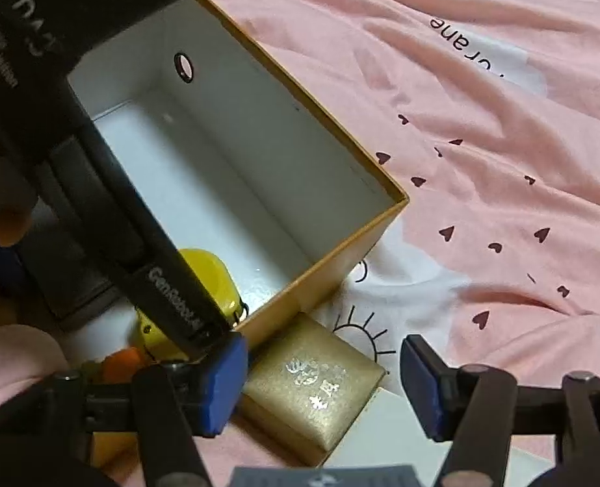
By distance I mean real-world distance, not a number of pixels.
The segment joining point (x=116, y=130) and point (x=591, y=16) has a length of 22 inches.
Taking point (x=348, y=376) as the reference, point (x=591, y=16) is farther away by 9 inches.
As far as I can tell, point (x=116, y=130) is 13 inches from the camera.
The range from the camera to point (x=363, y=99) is 15 inches.
